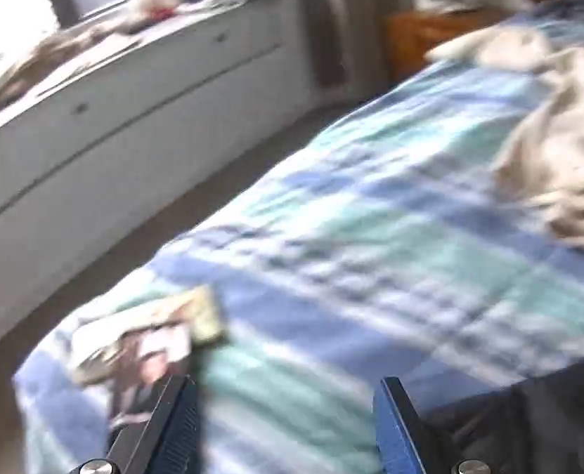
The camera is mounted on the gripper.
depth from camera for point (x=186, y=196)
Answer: Its depth is about 172.7 centimetres.
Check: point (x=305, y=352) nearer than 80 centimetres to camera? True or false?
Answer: true
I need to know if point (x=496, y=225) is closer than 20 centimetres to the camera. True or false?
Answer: false
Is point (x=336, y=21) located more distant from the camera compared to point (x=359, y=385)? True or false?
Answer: true
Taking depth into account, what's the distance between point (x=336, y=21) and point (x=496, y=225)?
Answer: The distance is about 168.3 centimetres.
